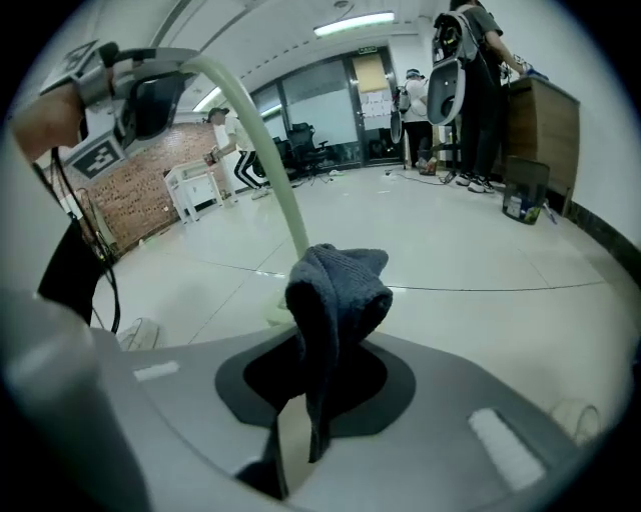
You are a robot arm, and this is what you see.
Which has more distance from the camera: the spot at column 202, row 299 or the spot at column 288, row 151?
the spot at column 288, row 151
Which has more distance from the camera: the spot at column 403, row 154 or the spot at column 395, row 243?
the spot at column 403, row 154
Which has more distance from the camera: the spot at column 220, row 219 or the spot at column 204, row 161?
the spot at column 204, row 161
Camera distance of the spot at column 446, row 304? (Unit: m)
0.21 metres
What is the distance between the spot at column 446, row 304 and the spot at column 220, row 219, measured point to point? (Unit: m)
1.58 metres
